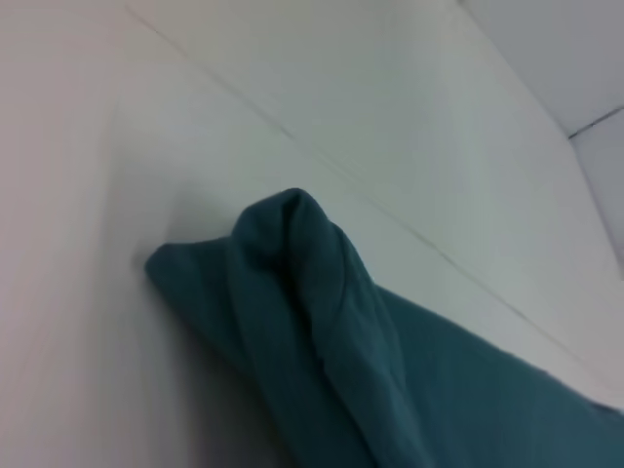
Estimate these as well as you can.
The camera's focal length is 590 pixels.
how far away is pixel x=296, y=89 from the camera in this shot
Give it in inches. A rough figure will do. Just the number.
15
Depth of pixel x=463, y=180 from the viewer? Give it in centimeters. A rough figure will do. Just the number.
56
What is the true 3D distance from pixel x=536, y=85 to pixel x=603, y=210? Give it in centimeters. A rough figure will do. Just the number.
24
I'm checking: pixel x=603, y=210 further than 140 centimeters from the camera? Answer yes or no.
no
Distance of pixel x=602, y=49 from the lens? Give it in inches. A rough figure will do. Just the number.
38
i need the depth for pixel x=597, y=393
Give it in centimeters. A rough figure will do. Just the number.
57
